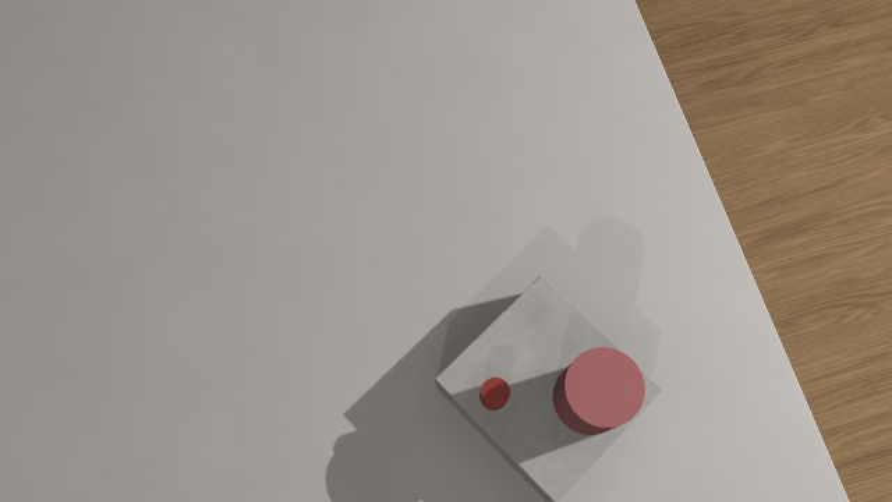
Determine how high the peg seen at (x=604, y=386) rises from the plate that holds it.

6.0 centimeters

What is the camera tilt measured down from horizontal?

73°

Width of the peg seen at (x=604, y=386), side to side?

5.0 centimeters

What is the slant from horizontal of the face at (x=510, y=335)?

0°

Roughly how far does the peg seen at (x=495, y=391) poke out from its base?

2.4 centimeters

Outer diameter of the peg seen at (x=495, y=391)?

2.0 centimeters

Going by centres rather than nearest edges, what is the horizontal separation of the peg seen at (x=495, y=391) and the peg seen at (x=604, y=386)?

6.6 centimeters

